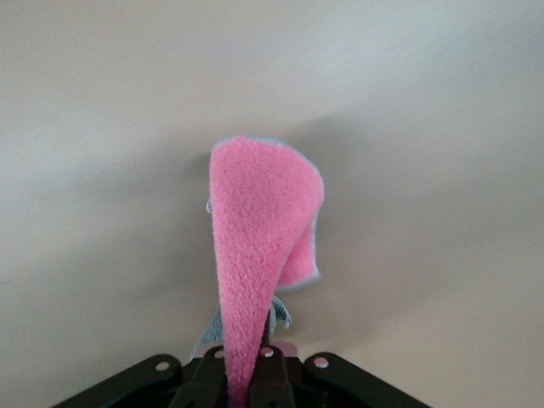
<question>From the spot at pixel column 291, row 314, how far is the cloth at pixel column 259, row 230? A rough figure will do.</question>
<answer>approx. 14 centimeters</answer>
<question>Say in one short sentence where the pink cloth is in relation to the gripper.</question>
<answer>The pink cloth is held between the gripper's jaws.</answer>
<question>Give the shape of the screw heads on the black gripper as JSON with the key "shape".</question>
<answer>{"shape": "round"}</answer>
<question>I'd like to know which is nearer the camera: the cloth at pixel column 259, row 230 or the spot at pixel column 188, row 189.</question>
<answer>the cloth at pixel column 259, row 230</answer>
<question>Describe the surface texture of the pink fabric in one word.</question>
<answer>fuzzy</answer>
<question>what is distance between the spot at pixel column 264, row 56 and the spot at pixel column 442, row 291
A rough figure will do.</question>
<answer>approx. 21 centimeters</answer>
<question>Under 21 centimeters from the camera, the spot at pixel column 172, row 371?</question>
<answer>yes</answer>
